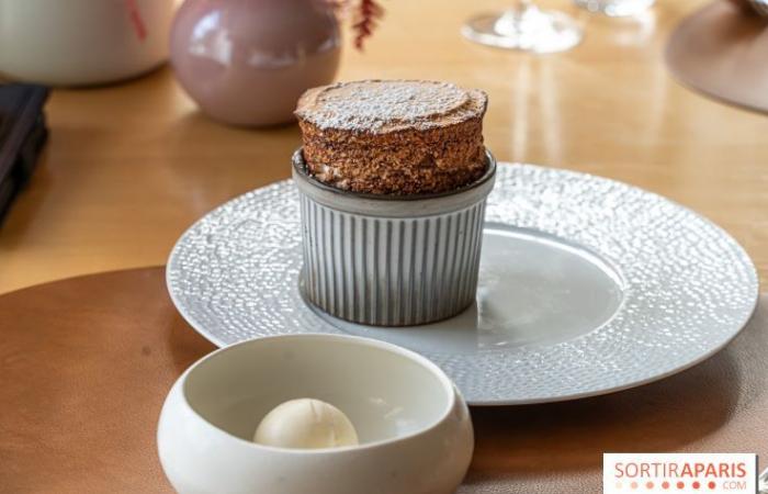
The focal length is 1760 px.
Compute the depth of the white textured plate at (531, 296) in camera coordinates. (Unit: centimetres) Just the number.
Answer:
84.7
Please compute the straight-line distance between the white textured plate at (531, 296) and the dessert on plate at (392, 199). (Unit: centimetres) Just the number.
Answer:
9.9
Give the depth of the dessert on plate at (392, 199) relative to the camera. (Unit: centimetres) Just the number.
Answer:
79.0
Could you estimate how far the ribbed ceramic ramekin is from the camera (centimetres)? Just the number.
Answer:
80.9
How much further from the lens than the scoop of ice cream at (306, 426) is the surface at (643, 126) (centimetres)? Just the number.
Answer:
44.0
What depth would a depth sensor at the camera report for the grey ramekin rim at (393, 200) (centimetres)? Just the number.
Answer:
79.1
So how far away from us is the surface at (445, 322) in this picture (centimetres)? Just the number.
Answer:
82.6
